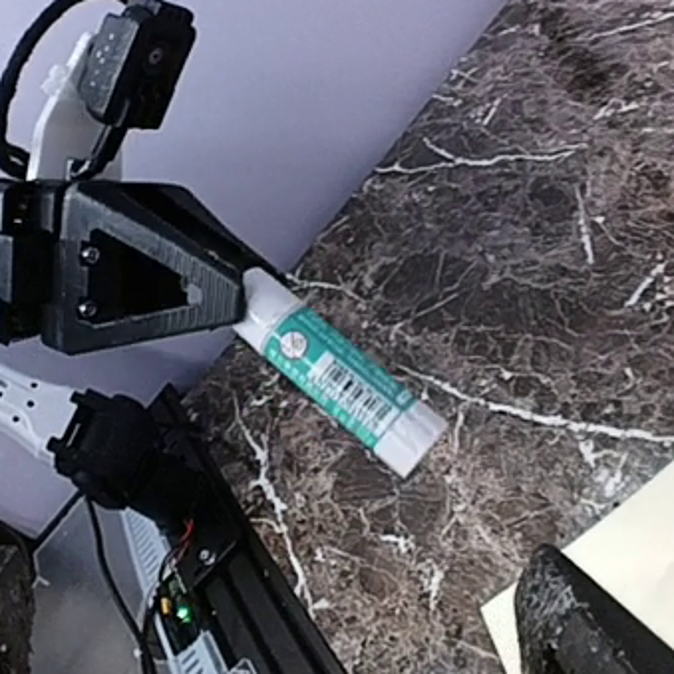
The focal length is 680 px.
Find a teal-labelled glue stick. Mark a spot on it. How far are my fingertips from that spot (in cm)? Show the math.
Where the fingertips would meet: at (274, 587), depth: about 9.4 cm
Teal-labelled glue stick: at (293, 338), depth: about 22.4 cm
Ahead = object depth - fingertip depth = 22.4 - 9.4 = 13.0 cm
Right of the fingertips: about 0.7 cm
Down from the fingertips: about -2.0 cm
Straight-line distance = sqrt(ahead^2 + right^2 + down^2) = sqrt(13.0^2 + 0.7^2 + (-2.0)^2) = 13.2 cm
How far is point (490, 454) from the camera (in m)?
0.415
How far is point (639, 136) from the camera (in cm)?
49.1
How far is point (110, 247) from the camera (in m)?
0.250
